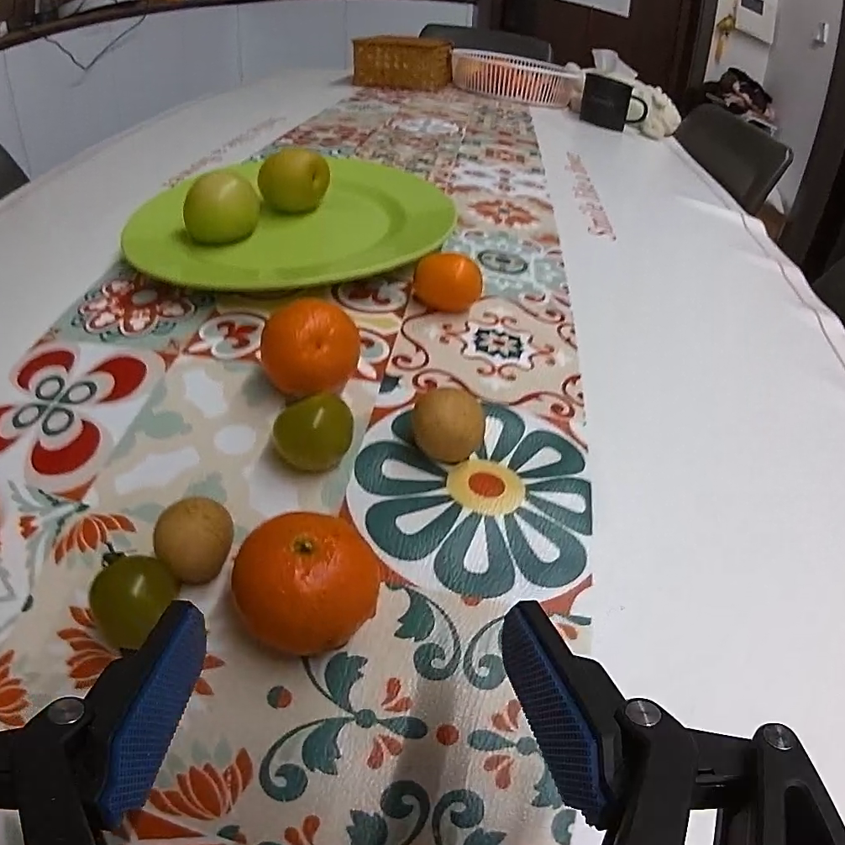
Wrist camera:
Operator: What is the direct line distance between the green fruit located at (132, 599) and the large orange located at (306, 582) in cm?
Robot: approximately 5.2 cm
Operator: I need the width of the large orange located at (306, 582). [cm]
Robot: approximately 4.0 cm
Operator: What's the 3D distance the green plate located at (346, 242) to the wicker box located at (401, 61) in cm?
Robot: approximately 69.7 cm
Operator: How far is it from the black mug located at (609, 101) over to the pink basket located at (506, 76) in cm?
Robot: approximately 18.6 cm
